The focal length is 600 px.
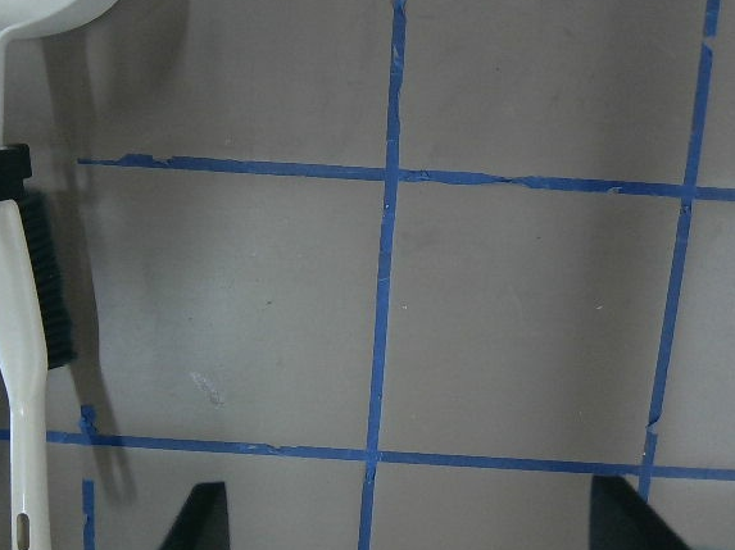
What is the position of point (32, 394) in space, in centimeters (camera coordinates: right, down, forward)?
(-25.1, 9.0, 44.4)

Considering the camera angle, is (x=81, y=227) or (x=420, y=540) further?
(x=420, y=540)

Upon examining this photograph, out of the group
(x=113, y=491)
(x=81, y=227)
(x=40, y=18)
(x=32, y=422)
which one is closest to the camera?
(x=40, y=18)

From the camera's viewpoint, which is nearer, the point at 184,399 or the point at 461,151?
the point at 461,151

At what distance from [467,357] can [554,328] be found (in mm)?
75

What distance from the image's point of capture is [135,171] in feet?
1.553

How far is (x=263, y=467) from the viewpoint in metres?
0.514

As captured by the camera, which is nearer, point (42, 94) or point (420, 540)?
point (42, 94)

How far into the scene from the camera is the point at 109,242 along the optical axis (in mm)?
483

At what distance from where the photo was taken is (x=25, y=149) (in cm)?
34.1

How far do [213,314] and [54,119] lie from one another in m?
0.198

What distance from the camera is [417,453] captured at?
0.512m

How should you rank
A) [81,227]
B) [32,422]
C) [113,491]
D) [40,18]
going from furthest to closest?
[113,491]
[81,227]
[32,422]
[40,18]

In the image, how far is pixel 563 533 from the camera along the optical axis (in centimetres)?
52.4

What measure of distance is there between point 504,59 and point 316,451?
1.164 ft

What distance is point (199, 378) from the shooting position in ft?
1.644

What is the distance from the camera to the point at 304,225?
18.90 inches

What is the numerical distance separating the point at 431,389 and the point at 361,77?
0.259m

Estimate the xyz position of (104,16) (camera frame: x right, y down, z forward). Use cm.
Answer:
(-20.2, -19.9, 45.6)

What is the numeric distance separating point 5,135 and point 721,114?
1.846 ft

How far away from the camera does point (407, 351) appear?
497mm

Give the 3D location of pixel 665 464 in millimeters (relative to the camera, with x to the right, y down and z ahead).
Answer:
(256, 163, 514)

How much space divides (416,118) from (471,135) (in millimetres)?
45
